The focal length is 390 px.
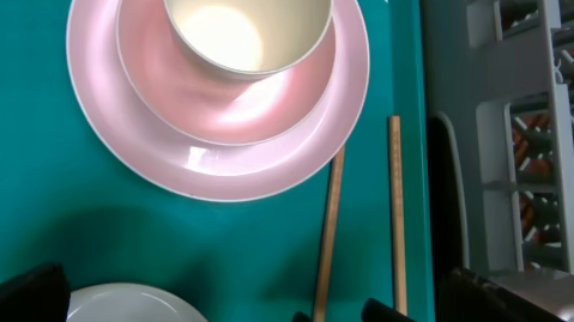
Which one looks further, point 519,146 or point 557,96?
point 519,146

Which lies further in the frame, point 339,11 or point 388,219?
point 388,219

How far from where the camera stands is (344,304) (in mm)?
274

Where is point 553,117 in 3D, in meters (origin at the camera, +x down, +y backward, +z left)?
(-0.022, -0.204, -0.133)

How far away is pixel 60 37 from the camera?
222 millimetres

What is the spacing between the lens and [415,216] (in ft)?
0.937

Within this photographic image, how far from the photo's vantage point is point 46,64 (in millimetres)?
219

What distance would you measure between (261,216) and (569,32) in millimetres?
274

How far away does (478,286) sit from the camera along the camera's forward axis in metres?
0.086

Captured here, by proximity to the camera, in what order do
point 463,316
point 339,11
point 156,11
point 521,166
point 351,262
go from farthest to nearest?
point 521,166, point 351,262, point 339,11, point 156,11, point 463,316

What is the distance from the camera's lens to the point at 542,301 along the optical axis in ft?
0.407

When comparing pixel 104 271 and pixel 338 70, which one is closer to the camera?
pixel 104 271

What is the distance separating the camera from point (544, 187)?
214mm

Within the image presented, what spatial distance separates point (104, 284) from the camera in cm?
22.3

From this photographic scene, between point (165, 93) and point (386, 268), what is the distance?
0.193 m

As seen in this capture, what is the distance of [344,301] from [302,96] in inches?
5.64

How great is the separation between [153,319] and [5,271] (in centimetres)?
8.9

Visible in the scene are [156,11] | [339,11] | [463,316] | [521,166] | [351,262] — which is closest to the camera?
[463,316]

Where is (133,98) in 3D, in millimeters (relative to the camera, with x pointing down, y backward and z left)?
(-36, -218, 89)

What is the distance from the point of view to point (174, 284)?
9.41 inches

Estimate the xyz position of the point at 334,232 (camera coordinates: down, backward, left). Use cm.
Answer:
(4.9, -27.4, -3.2)

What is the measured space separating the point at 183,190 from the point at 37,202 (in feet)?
0.284

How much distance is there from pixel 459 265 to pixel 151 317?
20.3 cm
